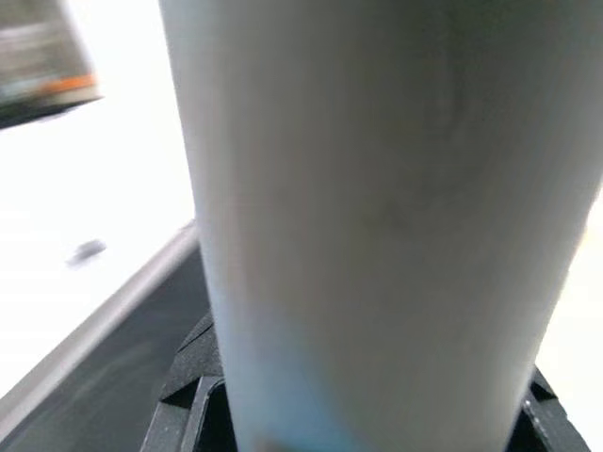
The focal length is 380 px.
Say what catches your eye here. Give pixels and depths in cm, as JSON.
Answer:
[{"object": "white leg", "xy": [376, 216], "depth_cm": 4.4}]

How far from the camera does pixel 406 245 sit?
4.5 cm

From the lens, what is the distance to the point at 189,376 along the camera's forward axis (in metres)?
0.069

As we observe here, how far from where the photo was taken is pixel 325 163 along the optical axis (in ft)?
0.140

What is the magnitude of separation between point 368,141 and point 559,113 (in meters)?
0.020

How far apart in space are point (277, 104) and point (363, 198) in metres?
0.014

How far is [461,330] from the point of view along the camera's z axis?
5.1cm

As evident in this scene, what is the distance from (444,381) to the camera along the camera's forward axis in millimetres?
54

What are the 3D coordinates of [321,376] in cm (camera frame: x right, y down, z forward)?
(0.3, 2.3, 5.6)

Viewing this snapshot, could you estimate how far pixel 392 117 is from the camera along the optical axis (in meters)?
0.040

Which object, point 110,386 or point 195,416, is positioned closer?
point 195,416

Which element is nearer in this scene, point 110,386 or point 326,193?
point 326,193

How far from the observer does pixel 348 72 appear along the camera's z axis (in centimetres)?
3.8

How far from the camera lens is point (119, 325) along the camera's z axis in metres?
0.385

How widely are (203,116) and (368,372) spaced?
41mm

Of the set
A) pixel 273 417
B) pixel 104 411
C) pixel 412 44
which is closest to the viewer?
pixel 412 44

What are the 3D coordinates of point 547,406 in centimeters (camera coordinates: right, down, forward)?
(4.2, 3.1, 6.5)

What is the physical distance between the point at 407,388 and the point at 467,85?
4.1 cm
